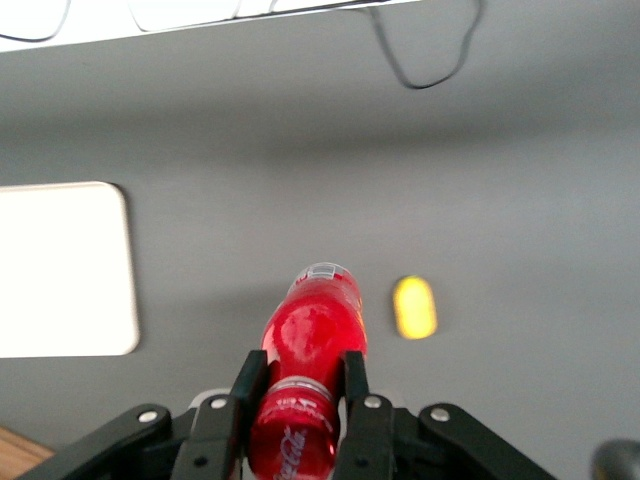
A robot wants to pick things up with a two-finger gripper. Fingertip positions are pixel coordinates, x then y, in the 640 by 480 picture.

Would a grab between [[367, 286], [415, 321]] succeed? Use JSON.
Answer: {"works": false, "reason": "finger_hits_object"}

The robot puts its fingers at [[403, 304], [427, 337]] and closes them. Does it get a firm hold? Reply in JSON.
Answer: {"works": false, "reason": "finger_hits_object"}

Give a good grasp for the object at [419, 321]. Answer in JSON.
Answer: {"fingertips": [[389, 308], [435, 301]]}

